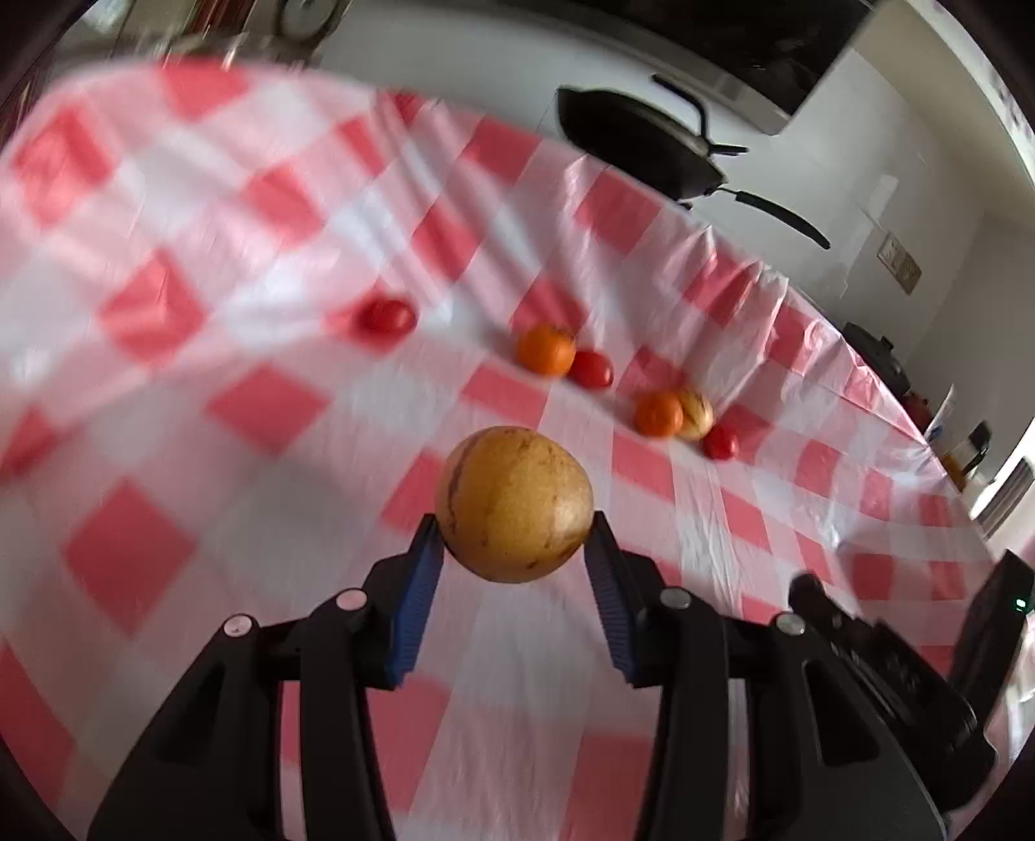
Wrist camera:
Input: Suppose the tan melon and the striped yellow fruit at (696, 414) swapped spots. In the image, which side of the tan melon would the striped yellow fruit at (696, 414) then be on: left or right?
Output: left
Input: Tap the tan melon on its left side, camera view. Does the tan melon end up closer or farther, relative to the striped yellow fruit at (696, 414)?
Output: closer
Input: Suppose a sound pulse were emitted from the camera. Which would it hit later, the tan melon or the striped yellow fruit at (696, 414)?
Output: the striped yellow fruit
